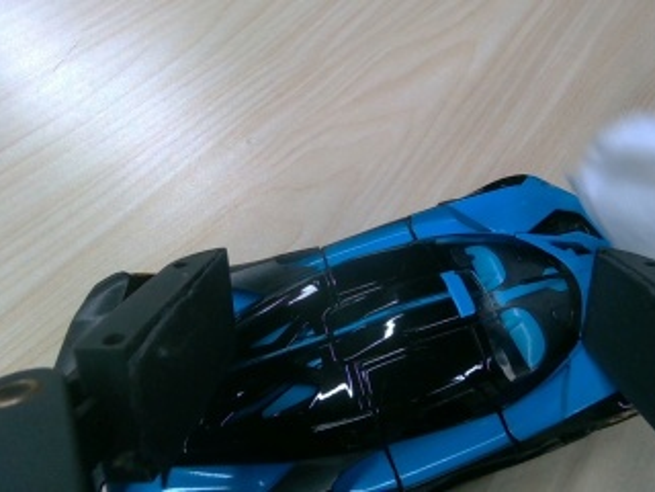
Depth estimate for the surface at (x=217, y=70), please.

21.5 centimeters

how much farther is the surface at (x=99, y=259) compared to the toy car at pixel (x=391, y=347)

7.7 centimeters

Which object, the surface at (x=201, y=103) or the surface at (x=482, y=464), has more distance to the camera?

The surface at (x=201, y=103)

